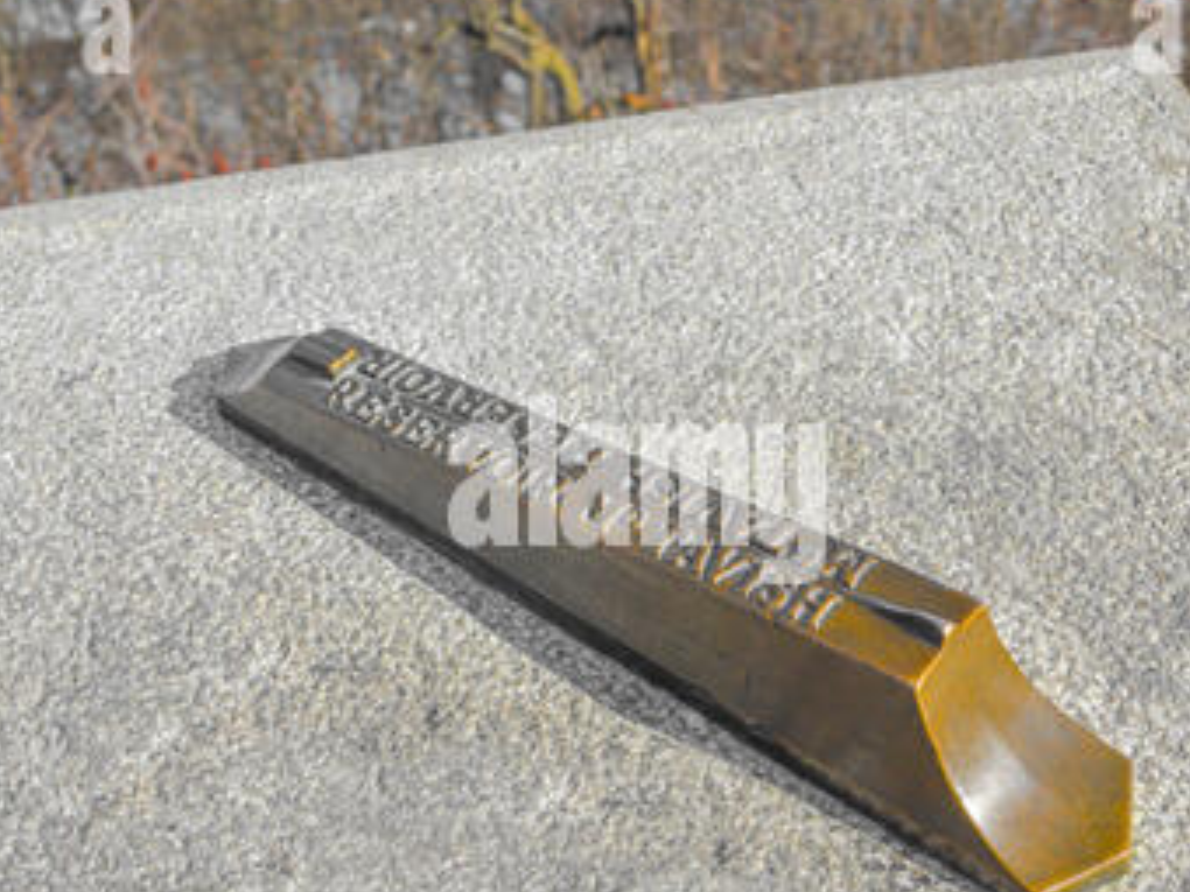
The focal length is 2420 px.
- What's the actual width across the metal survey marker? A rough figure will do.
- roughly 5 cm
- Could you estimate how far the metal survey marker is from the camera? A rough figure will do.
- roughly 61 cm
